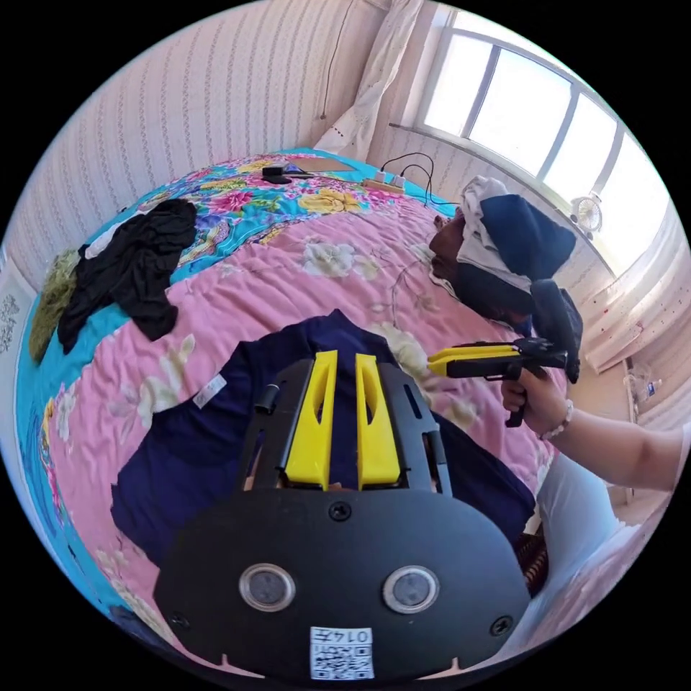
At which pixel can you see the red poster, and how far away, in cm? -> I can't see the red poster here.
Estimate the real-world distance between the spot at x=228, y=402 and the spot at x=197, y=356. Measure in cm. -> Roughly 9.4 centimeters.
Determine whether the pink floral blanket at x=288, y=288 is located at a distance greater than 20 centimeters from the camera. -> yes
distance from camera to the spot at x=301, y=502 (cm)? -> Estimated at 4.7 centimeters.
